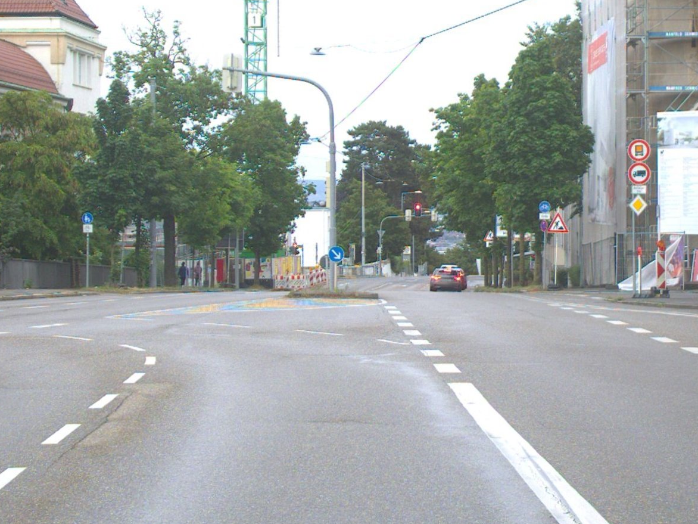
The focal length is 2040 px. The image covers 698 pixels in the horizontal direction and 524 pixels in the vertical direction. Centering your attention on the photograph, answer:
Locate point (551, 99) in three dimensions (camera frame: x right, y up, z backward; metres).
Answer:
(7.54, 5.98, -75.75)

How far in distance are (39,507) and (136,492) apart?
2.64 ft

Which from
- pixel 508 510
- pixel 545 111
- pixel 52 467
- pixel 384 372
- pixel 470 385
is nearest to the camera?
pixel 508 510

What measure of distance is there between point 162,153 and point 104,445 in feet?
214

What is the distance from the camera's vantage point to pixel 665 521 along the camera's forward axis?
10.8m

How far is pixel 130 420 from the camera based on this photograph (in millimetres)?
16413

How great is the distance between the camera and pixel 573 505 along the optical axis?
38.1 ft

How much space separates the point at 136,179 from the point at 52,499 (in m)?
66.4

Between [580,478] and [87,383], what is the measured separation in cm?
903

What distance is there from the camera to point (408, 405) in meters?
18.0

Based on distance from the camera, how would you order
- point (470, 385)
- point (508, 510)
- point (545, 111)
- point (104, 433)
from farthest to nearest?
point (545, 111) → point (470, 385) → point (104, 433) → point (508, 510)

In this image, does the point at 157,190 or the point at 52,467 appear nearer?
the point at 52,467

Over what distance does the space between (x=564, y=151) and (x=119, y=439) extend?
62002 mm

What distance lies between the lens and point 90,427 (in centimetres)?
1585

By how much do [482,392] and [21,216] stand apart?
60869 millimetres

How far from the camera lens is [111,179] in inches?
3064

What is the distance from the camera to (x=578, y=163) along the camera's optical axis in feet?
249

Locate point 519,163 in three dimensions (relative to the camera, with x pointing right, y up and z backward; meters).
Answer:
(6.48, 3.73, -77.47)

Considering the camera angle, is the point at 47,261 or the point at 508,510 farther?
the point at 47,261

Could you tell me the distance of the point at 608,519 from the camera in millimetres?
10896

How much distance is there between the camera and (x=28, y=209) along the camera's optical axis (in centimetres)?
7939

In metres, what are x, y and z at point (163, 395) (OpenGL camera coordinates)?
(-1.73, -1.24, -19.03)

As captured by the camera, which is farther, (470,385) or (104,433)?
(470,385)
